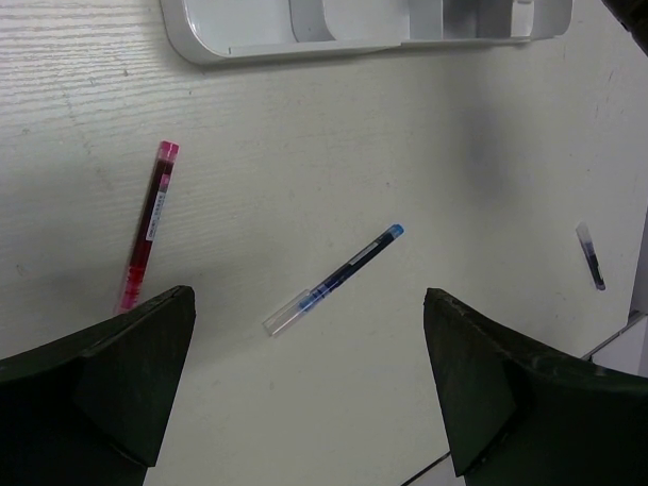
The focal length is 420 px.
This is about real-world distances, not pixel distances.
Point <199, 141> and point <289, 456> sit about 27 cm from each other.
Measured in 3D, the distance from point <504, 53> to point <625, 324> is 57 cm.
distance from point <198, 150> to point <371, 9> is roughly 16 cm
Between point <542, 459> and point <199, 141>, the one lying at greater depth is point <199, 141>.
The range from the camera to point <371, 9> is 30 cm.
